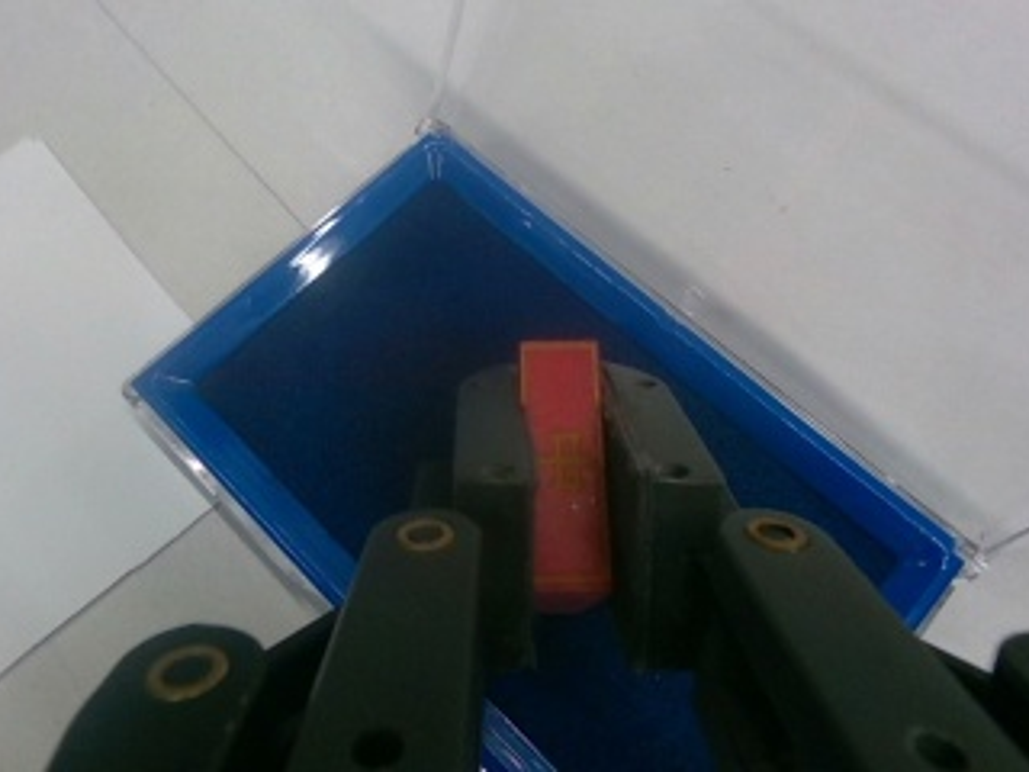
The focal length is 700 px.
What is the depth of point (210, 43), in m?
0.183
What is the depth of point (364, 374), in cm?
13.4
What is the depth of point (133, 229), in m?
0.164
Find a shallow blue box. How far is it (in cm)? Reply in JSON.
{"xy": [345, 371], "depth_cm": 13.4}
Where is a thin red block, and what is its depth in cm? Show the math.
Position in the image: (564, 468)
Edges: (559, 344), (571, 610)
Size in pixels = √((571 - 559)² + (610 - 344)²) = 266 px
Physical size ≈ 3.6 cm
Depth = focal length × physical size / size in pixels = 700 × 3.6 / 266 = 9.5 cm
